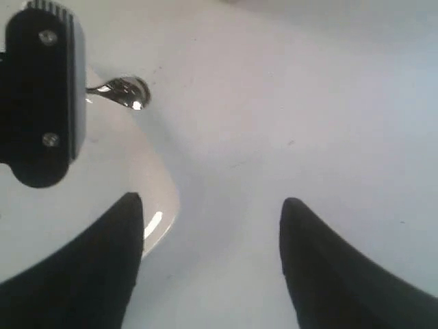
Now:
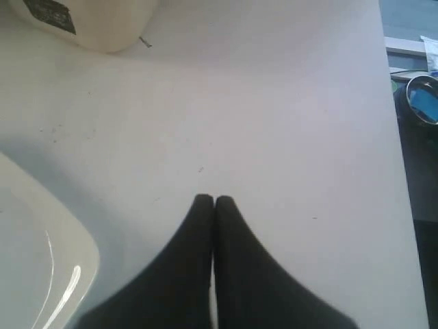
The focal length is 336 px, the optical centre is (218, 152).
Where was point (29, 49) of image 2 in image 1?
out of view
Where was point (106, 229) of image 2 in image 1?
[189, 182]
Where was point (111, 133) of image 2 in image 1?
[208, 85]
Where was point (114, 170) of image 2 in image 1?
[206, 124]
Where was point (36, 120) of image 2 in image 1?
[139, 58]
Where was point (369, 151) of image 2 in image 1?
out of view
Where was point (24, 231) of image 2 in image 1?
[115, 165]
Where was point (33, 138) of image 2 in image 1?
[134, 75]
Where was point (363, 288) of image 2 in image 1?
out of view
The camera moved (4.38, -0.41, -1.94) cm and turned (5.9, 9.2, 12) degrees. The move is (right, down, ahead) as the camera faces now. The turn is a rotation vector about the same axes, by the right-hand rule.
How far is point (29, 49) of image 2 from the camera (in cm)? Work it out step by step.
Same point in image 1: out of view, so can't triangulate
Depth ≈ 43.2 cm
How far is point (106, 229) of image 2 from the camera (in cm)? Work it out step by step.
Same point in image 1: (189, 182)
Lens distortion: small
Without the rotation = (189, 182) rotated by (-5.9, -9.2, -12) degrees = (144, 230)
Disparity in x = 144 - 106 = 38 px
Pixels from centre = 144 - 218 = -74 px
Depth = (focal length · move right - pixels from centre · move ahead) / disparity = (336 · 4.38 - (-74) · (-1.94)) / 38 = (1471.68 - 143.56) / 38 = 1328.12 / 38 = 35.0 cm
